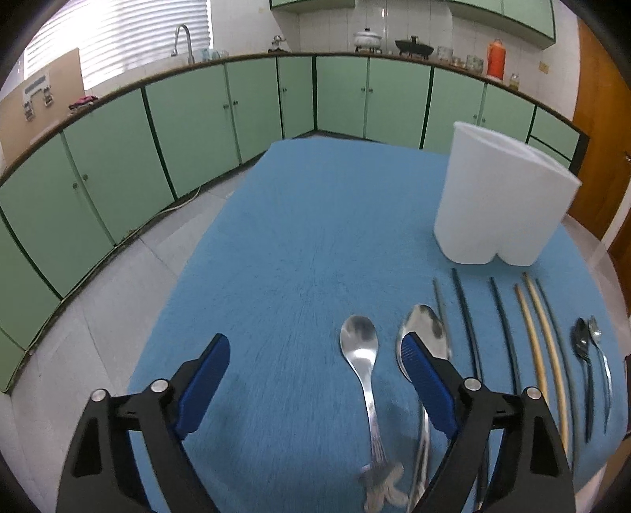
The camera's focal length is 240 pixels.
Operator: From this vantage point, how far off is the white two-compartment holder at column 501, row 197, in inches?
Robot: 5.6
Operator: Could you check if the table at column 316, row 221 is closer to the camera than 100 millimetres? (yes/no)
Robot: No.
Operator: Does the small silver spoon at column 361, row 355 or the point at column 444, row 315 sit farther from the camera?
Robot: point at column 444, row 315
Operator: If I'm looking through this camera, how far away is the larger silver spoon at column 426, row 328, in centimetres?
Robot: 14.4
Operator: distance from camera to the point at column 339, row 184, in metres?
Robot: 0.299
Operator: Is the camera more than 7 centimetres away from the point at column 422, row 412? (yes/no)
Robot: Yes.
